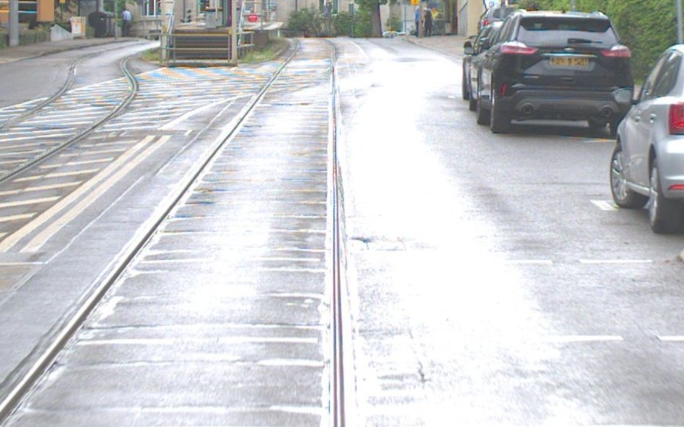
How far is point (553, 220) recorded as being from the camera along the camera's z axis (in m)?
22.7

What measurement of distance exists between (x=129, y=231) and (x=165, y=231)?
299mm

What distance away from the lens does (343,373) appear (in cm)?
1316

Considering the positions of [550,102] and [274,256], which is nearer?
[274,256]

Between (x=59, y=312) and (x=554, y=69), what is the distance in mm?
20653

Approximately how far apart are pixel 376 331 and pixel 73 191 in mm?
12704

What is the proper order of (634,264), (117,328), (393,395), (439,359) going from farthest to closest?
(634,264) → (117,328) → (439,359) → (393,395)

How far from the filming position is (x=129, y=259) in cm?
1978

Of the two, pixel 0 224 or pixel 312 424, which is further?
pixel 0 224

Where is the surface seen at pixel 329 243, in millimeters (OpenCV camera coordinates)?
(-97, 228, 20330)

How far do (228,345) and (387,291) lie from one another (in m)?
2.98

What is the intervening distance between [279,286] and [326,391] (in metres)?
5.28

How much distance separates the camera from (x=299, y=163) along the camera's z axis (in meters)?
31.2

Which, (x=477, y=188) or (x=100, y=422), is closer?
(x=100, y=422)

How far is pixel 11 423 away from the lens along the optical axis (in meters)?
11.5

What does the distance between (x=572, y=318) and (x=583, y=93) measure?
20625mm

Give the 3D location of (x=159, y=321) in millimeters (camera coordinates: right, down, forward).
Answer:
(-1055, 617, 15555)

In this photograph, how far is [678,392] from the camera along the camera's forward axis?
1229cm

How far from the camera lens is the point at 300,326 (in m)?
15.1

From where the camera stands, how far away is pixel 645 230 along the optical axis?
21.9 m

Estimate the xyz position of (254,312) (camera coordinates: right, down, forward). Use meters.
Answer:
(-0.51, 0.58, 15.79)

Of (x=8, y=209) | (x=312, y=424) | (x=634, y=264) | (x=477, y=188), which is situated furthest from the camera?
(x=477, y=188)

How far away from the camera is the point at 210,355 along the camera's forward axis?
13.9m
